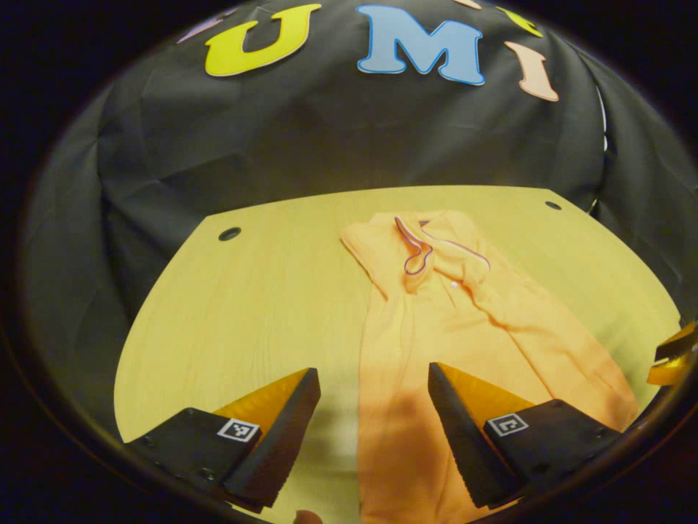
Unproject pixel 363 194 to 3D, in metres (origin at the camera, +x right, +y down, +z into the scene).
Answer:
(0.036, -0.198, 0.580)

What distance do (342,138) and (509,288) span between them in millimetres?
521

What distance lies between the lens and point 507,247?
1.143ft

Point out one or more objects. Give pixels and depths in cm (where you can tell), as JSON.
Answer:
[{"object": "wall", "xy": [340, 131], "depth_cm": 49.6}, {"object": "small white square tag", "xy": [238, 429]}]

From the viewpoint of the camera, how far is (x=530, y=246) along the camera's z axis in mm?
344

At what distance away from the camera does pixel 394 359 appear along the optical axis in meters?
0.208

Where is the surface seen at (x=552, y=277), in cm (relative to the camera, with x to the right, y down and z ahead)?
(33.2, 2.6, 27.3)

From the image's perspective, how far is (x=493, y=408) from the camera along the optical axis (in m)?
0.069

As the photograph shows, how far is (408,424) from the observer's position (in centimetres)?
14.8

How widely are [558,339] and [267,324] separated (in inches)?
14.08

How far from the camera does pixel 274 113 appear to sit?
44.7 cm

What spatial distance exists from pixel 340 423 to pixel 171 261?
51.0 cm

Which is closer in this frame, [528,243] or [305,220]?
[528,243]

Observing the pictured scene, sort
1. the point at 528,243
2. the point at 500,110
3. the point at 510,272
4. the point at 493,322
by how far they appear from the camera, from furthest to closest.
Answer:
the point at 500,110 → the point at 528,243 → the point at 510,272 → the point at 493,322

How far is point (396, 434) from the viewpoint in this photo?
14.2cm

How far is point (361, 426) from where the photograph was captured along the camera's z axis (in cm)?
15.5

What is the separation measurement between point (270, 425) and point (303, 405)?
31mm
